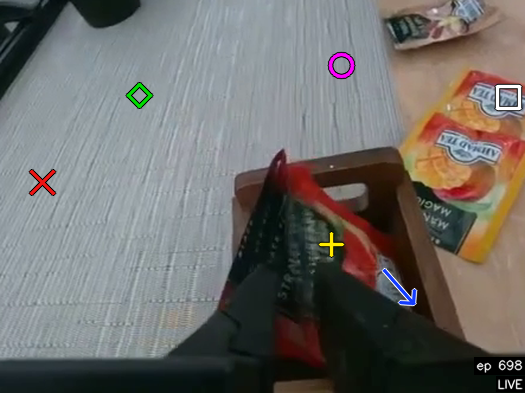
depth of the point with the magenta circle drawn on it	0.295 m
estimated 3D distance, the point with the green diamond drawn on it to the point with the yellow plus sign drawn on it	0.253 m
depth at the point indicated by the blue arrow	0.146 m
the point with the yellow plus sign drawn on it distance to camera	0.136 m
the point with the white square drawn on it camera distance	0.228 m
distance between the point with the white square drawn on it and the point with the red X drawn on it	0.323 m
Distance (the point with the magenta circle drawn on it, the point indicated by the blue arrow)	0.205 m
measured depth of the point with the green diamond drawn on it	0.328 m
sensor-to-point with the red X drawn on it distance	0.288 m
